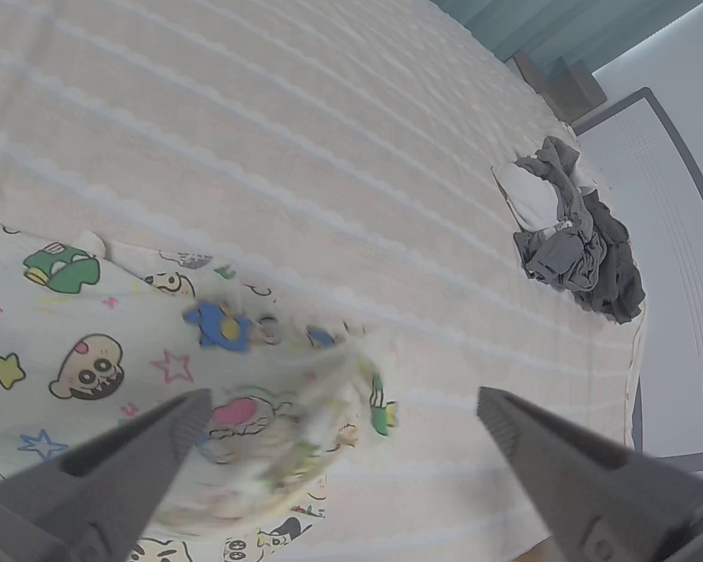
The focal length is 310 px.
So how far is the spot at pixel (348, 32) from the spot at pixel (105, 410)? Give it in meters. My estimate is 0.617 meters.
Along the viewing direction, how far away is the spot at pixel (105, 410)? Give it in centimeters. Close to 15.7 centimeters.
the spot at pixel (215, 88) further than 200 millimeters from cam yes
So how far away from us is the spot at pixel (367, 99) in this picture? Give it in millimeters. Depth: 413 millimeters.
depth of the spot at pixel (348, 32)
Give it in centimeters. Roughly 44.4 centimeters.
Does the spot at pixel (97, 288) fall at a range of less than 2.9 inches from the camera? no
